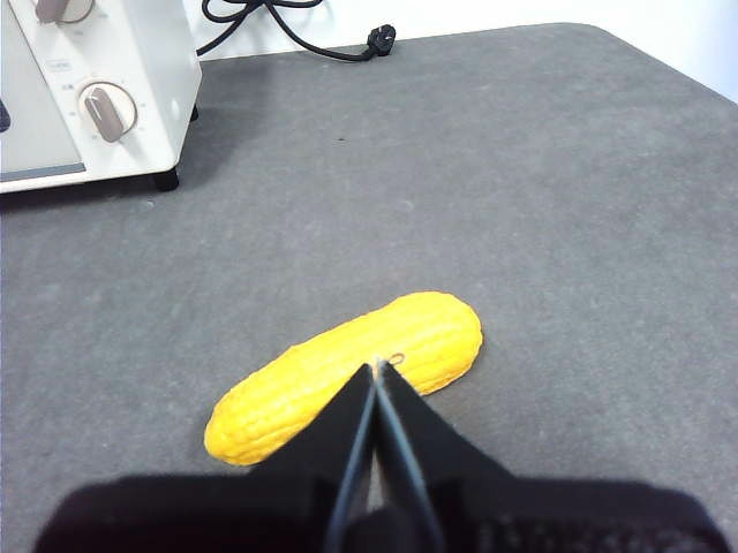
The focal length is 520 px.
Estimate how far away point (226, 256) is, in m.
0.354
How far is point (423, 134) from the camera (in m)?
0.487
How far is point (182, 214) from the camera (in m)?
0.396
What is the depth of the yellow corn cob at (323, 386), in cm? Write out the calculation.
Actual span ≈ 13.4 cm
Edges: (204, 441), (477, 317)
Span in pixels = √((477 − 204)² + (441 − 317)²) = 300 px
Depth = focal length × actual span ÷ span in pixels = 520 × 13.4 ÷ 300 = 23.2 cm
